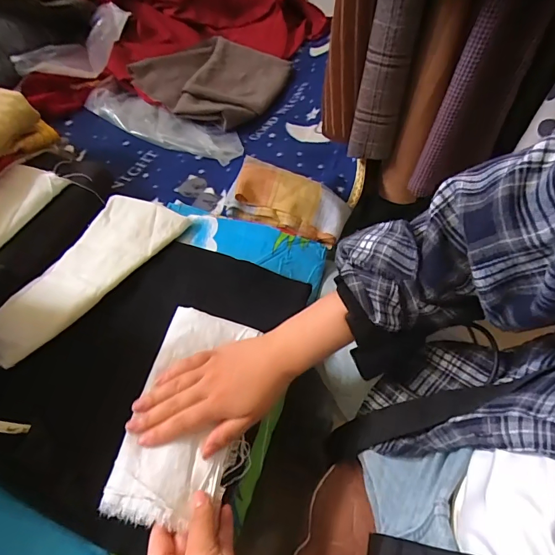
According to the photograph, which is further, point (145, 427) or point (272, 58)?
point (272, 58)

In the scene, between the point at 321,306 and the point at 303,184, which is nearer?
the point at 321,306

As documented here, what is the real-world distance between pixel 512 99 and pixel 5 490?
2.426 feet

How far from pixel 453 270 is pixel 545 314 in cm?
7.3

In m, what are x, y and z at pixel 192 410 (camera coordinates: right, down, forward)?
(-0.077, 0.121, 0.365)

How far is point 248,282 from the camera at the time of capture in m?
0.507

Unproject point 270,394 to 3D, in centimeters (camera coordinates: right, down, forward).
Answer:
(-0.6, 10.8, 37.3)

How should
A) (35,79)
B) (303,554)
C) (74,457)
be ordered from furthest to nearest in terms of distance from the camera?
1. (35,79)
2. (303,554)
3. (74,457)

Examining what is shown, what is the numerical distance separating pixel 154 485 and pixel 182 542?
0.050 meters

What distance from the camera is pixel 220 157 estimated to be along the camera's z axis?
2.327ft

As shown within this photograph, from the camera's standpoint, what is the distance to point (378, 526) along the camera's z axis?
1.209 feet

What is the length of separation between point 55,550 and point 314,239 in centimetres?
44.8

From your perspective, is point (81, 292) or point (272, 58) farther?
point (272, 58)

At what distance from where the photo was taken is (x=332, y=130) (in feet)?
2.116

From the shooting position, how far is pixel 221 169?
702 millimetres

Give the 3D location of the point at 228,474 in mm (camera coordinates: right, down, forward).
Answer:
(-45, 180, 369)

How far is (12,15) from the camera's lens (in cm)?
77.4

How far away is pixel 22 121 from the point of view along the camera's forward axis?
583 mm

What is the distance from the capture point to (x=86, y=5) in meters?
0.810

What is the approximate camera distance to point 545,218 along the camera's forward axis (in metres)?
0.251

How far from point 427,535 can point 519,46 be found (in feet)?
1.823

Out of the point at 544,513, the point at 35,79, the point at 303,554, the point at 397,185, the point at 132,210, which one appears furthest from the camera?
the point at 35,79

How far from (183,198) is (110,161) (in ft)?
0.567
